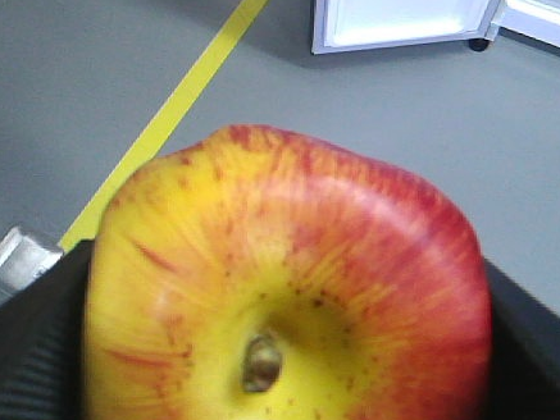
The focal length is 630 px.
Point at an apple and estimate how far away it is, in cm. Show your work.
Pixel: (288, 296)
Edges: (87, 291), (487, 291)
Apparent span = 487 - 87 = 400 px
True span ≈ 6.2 cm
Distance from the camera = focal length * true span / apparent span = 630 * 6.2 / 400 = 9.8 cm
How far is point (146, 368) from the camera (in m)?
0.093
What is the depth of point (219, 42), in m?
1.467
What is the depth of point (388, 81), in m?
1.406
